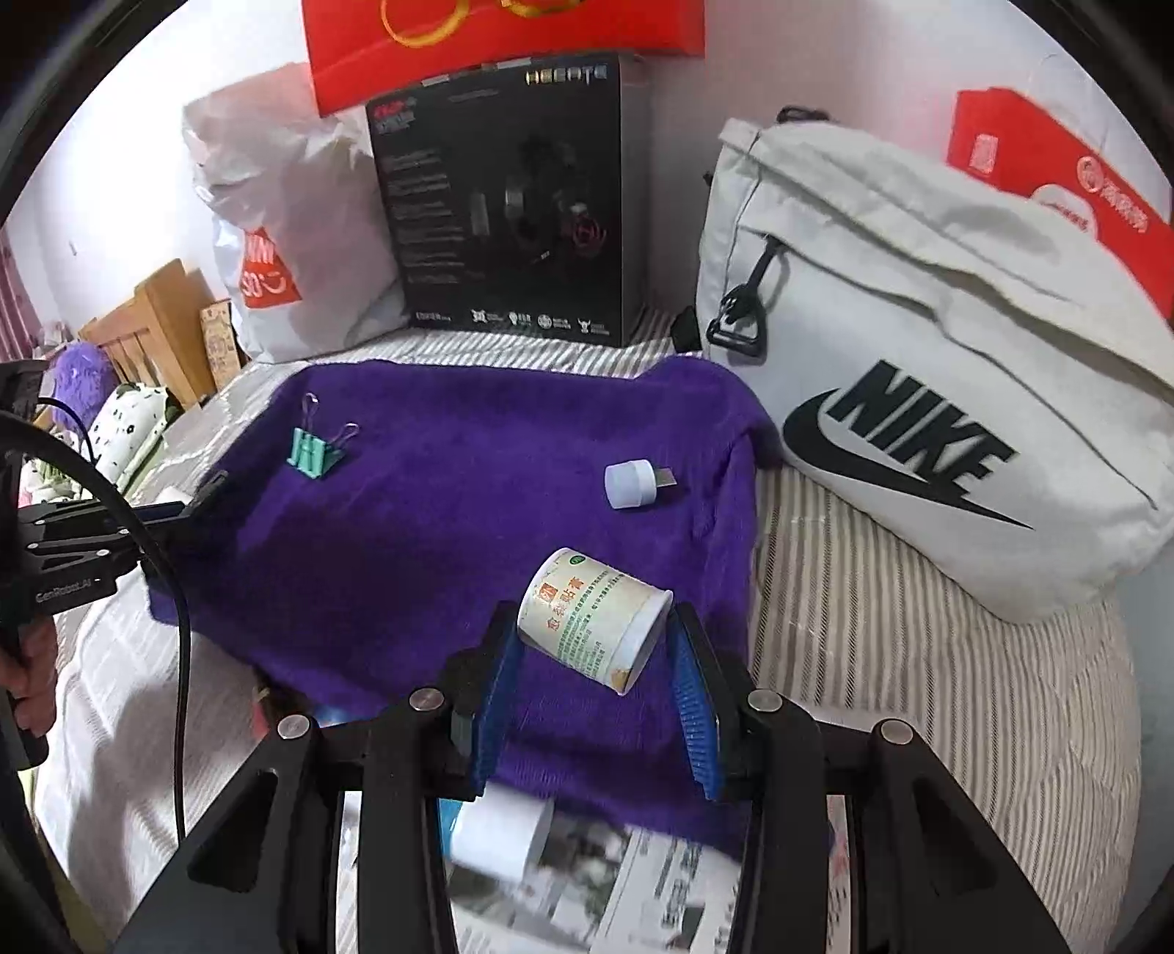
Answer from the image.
Quick check: is the small white plug too wide for fingers that open to 1.3 cm?
Yes.
Relative to where the tilted white jar is, is the small white plug farther from the lens or closer to it?
farther
